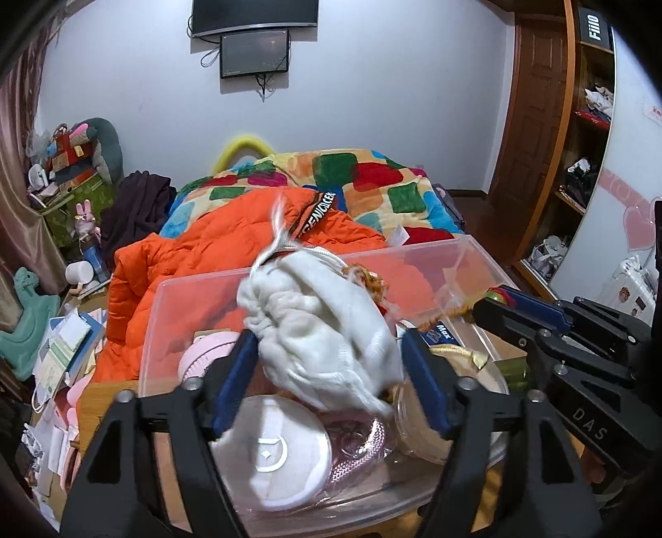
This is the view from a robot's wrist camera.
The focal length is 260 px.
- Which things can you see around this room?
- I can see a clear plastic bin holding a white cloth pouch and other items, a puffy jacket, a patchwork-patterned blanket, a wall-mounted screen, a wooden door and open shelves.
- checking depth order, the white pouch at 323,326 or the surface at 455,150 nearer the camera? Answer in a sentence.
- The white pouch at 323,326 is in front.
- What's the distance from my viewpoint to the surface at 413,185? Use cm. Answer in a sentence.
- That's 67.5 cm.
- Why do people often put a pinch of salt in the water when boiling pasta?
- The salt seasons the pasta as it cooks, giving it more flavour.
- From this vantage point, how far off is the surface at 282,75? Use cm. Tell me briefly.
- Maybe 118.5 cm.
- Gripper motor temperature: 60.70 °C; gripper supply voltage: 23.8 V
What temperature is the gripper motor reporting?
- The gripper motor is reporting 60.70 °C.
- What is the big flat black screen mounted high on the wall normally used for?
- Watching shows and videos
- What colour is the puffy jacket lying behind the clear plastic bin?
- The puffy jacket is bright orange.
